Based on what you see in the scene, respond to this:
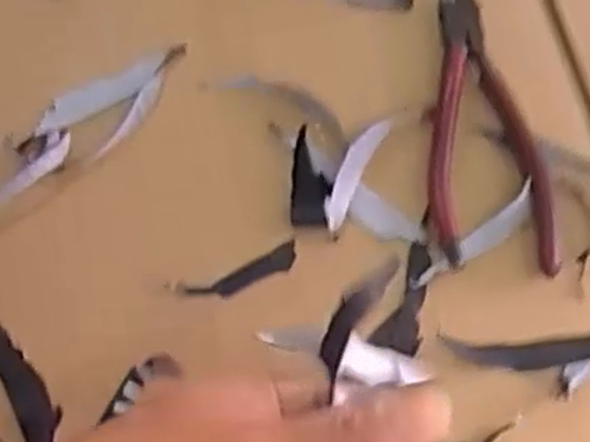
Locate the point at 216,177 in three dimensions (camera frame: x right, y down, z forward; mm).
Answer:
(-35, -19, 385)

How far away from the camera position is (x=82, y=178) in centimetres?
38.3

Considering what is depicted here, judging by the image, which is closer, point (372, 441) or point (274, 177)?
point (372, 441)

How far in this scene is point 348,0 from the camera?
432mm

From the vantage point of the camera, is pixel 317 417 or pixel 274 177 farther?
pixel 274 177

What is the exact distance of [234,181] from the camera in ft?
1.26

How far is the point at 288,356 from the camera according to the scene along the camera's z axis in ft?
0.88

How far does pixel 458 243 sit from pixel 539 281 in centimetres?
3.7

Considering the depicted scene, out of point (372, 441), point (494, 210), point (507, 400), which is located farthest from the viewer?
point (494, 210)

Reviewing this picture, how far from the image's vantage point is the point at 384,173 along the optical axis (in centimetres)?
38.9

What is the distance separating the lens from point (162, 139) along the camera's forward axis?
39.5 centimetres

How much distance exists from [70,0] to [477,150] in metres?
0.21

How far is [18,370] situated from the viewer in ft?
1.13

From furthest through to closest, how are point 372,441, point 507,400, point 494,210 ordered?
point 494,210, point 507,400, point 372,441

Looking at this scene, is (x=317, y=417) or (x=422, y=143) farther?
(x=422, y=143)

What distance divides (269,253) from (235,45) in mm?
117

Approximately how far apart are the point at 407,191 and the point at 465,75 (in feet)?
0.20

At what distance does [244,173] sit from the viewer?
385 millimetres

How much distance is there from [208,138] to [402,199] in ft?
0.30

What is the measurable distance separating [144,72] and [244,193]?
3.06 inches

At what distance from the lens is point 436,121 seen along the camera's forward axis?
396 mm

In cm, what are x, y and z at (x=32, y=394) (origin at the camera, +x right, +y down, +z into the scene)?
(-10.3, 6.8, 34.2)

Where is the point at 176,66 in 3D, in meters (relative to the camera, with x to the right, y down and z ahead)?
(-0.055, -0.072, 0.409)
